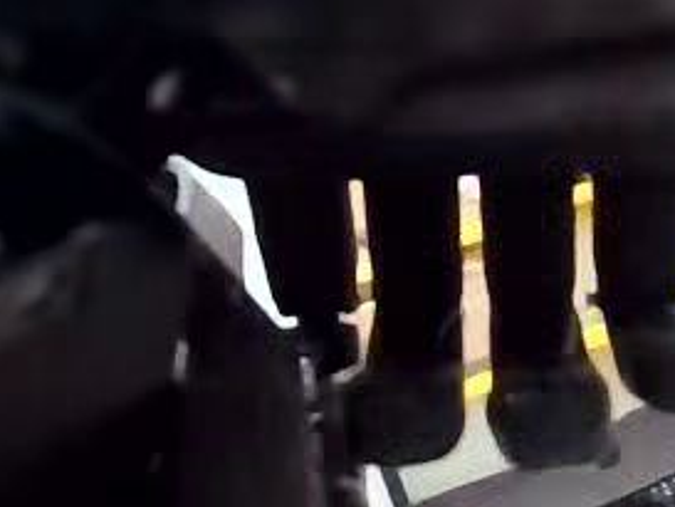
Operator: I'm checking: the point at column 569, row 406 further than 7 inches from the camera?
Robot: no
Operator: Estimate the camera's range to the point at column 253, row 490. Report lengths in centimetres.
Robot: about 6.7 centimetres
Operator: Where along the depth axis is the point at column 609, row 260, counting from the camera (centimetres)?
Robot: about 10.4 centimetres
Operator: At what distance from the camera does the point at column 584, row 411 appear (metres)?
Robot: about 0.107 metres
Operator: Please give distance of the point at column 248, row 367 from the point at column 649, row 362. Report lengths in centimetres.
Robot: about 6.0 centimetres
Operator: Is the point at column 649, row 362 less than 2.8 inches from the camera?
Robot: no
